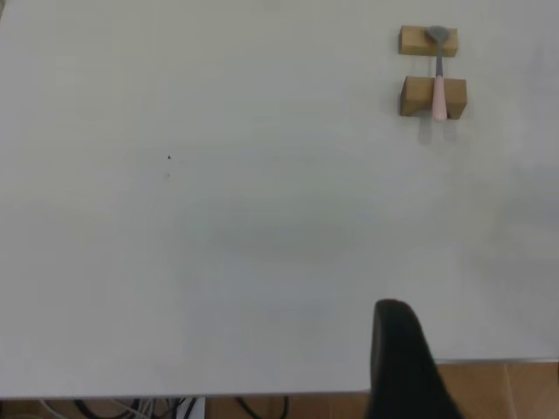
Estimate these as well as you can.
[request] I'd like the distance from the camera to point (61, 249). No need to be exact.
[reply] 52 cm
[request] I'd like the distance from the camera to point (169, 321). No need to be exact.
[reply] 49 cm
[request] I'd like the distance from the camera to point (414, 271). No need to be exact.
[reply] 50 cm
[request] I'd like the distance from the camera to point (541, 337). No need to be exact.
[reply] 48 cm
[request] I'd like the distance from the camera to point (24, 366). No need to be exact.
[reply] 47 cm
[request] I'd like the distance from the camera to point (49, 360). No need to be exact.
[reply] 47 cm
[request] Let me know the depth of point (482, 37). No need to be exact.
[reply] 62 cm
